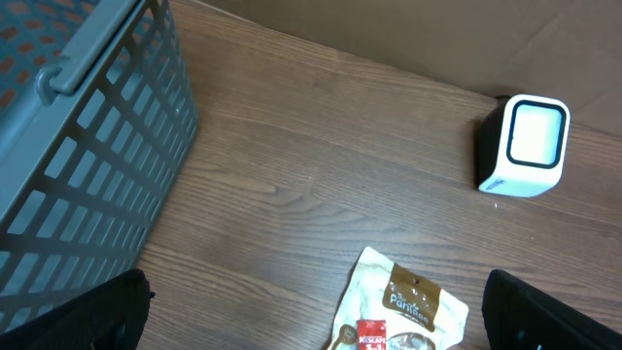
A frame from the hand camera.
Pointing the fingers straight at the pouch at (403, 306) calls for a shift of 11 centimetres right and 24 centimetres down.
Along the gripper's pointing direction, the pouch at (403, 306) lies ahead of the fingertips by 20 centimetres.
